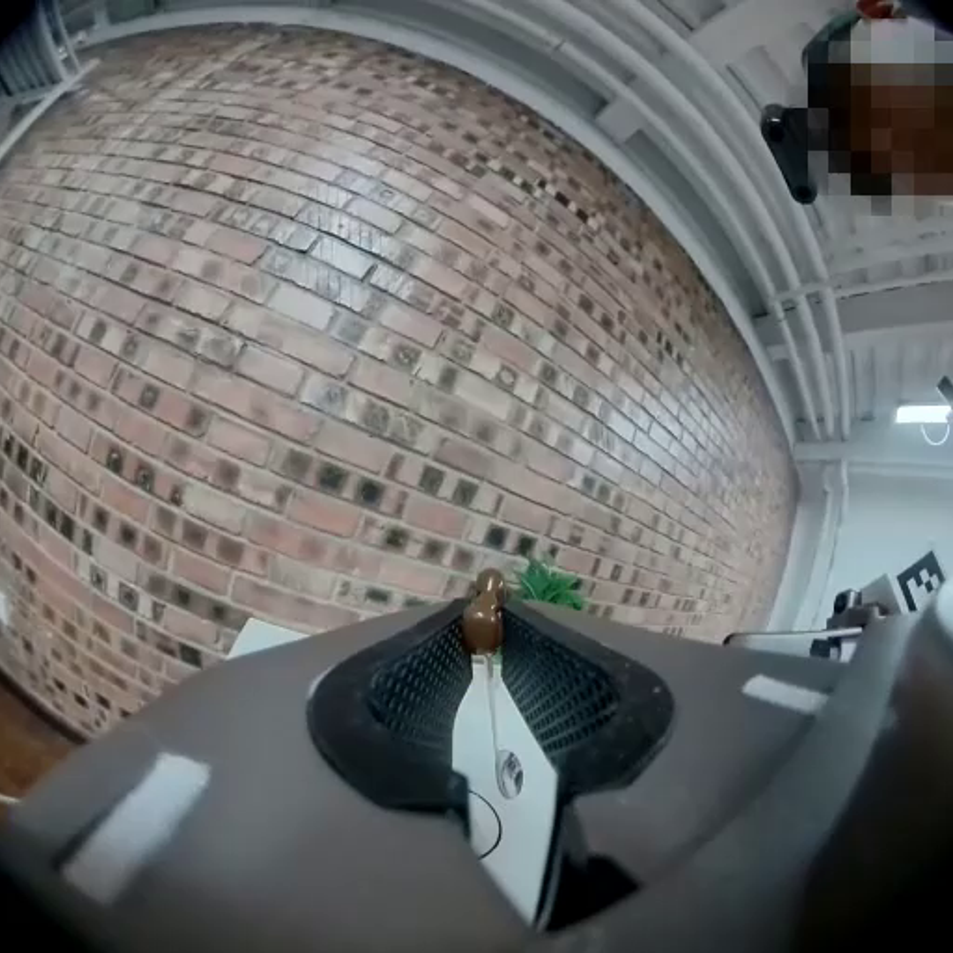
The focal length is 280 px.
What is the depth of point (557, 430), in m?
0.59
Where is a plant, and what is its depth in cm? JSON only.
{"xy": [540, 583], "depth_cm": 48.5}
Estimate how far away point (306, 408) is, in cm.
39.9
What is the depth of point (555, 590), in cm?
46.4
